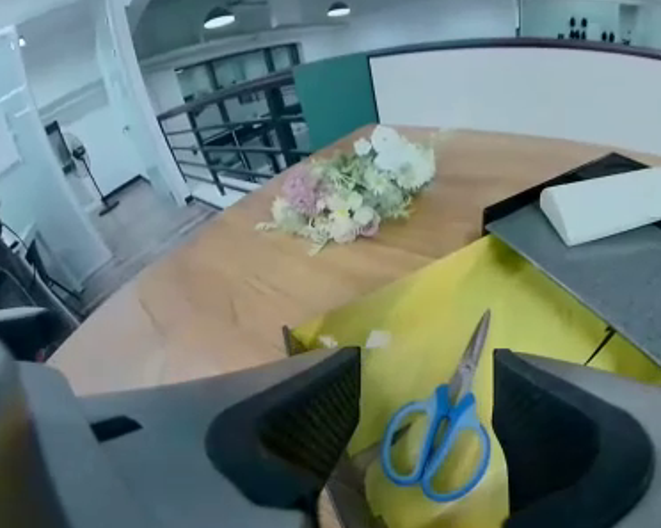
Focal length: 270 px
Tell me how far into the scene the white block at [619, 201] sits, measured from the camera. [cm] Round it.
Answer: 13 centimeters.
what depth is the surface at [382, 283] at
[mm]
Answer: Somewhere near 291 millimeters.
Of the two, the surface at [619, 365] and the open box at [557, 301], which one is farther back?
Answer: The open box at [557, 301] lies farther out.
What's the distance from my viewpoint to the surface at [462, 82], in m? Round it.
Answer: It's 0.49 meters away.
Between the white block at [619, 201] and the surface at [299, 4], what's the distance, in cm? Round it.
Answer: Looks like 615 centimeters.
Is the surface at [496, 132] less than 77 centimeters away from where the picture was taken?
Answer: yes
